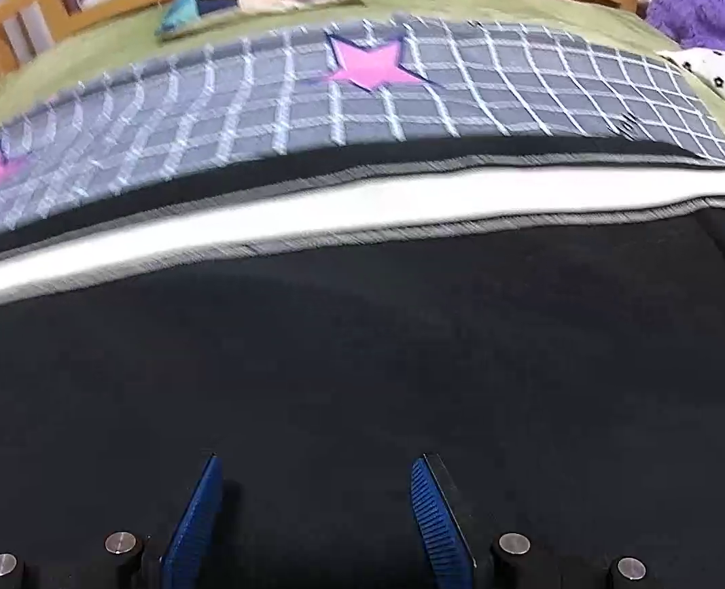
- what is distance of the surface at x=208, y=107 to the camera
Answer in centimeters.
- ~34.9 cm
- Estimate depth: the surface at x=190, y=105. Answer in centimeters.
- ~35.8 cm
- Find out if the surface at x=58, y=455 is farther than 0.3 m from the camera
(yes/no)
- no
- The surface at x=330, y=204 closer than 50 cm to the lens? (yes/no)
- yes
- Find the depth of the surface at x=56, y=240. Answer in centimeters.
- ~22.1 cm
